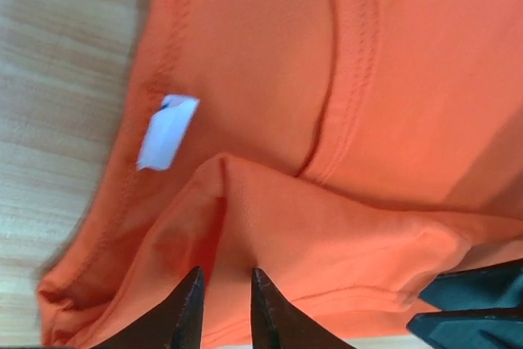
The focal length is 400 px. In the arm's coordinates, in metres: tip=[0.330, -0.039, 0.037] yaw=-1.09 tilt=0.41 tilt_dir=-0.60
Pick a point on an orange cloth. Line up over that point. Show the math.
Orange cloth: pixel (364, 152)
Where the gripper would land: (218, 263)
Error right in the image ≈ 0.075 m
Error up in the image ≈ 0.025 m
Image right, in the arm's axes = (cos(yaw), sin(yaw)) = (cos(-1.09), sin(-1.09)) = (0.462, -0.887)
Image up, in the arm's axes = (-sin(yaw), cos(yaw)) = (0.887, 0.462)
Move = error right × image right + error up × image up = 0.075 × (0.462, -0.887) + 0.025 × (0.887, 0.462) = (0.057, -0.055) m
Goal = tip + move = (0.330, -0.039) + (0.057, -0.055) = (0.387, -0.094) m
Length of the move = √(0.057² + (-0.055)²) = 0.079 m
Already lined up (within 0.02 m)? 0.079 ≥ 0.02, so no
